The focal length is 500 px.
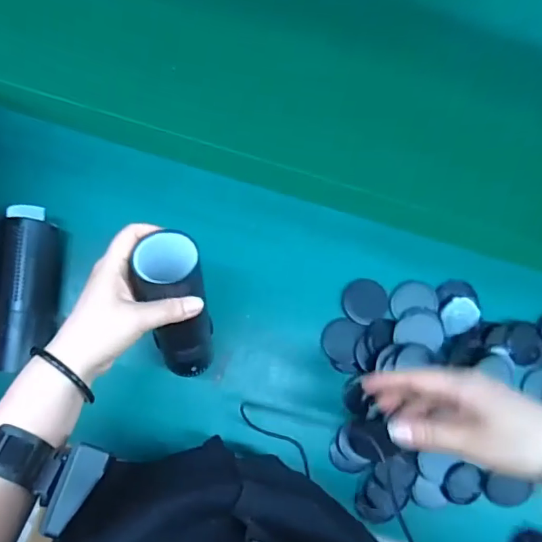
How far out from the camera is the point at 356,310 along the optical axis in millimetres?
590

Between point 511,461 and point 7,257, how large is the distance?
49.4 centimetres

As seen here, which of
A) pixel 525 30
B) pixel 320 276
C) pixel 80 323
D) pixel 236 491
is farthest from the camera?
pixel 525 30

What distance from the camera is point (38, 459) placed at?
316mm

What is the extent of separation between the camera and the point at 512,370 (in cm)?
56.1

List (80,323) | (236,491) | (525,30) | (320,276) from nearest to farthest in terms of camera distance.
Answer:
1. (236,491)
2. (80,323)
3. (320,276)
4. (525,30)

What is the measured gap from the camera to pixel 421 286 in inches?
23.71

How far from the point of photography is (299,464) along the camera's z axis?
54.1cm

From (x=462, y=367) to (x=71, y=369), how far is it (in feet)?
1.36

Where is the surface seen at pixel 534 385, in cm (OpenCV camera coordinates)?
(30.1, 14.0, 59.8)

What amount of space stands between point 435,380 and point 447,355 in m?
0.21

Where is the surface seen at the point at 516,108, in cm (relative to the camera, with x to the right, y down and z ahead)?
(34.4, -21.6, 83.2)

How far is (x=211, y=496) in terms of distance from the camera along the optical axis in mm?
296

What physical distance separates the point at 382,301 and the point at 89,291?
346 mm

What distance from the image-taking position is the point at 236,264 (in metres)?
0.61

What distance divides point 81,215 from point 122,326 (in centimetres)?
31.5

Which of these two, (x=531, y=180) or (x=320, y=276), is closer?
(x=320, y=276)

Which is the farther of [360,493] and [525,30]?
[525,30]

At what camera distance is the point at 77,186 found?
62.8 cm

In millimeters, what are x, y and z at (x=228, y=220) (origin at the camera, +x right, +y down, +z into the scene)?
(-55, -54, 630)

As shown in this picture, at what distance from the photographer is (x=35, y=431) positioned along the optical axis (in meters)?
0.33

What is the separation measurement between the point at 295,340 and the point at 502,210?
1.534ft
